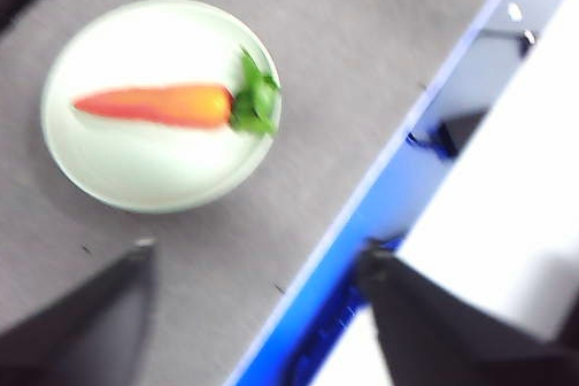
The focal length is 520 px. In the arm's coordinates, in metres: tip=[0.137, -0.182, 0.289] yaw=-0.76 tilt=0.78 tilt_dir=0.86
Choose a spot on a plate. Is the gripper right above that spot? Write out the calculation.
Plate: pixel (139, 167)
Where the gripper would land: (277, 341)
Gap right in the picture ≈ -0.116 m
Gap up in the picture ≈ 0.141 m
Picture right, in the arm's axes = (cos(yaw), sin(yaw)) = (cos(-0.76), sin(-0.76)) = (0.725, -0.689)
Picture up, in the arm's axes = (-sin(yaw), cos(yaw)) = (0.689, 0.725)
Move = gap right × picture right + gap up × picture up = -0.116 × (0.725, -0.689) + 0.141 × (0.689, 0.725) = (0.013, 0.182) m
Goal = tip + move = (0.137, -0.182) + (0.013, 0.182) = (0.150, 0.000) m
Distance to move = √(0.013² + 0.182²) = 0.182 m
Lined up (within 0.02 m)? 0.182 ≥ 0.02, so no
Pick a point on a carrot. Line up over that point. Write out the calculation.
Carrot: pixel (185, 105)
Where the gripper would land: (277, 341)
Gap right in the picture ≈ -0.073 m
Gap up in the picture ≈ 0.184 m
Picture right, in the arm's axes = (cos(yaw), sin(yaw)) = (cos(-0.76), sin(-0.76)) = (0.725, -0.689)
Picture up, in the arm's axes = (-sin(yaw), cos(yaw)) = (0.689, 0.725)
Move = gap right × picture right + gap up × picture up = -0.073 × (0.725, -0.689) + 0.184 × (0.689, 0.725) = (0.074, 0.184) m
Goal = tip + move = (0.137, -0.182) + (0.074, 0.184) = (0.211, 0.002) m
Distance to move = √(0.074² + 0.184²) = 0.198 m
Already lined up (within 0.02 m)? 0.198 ≥ 0.02, so no
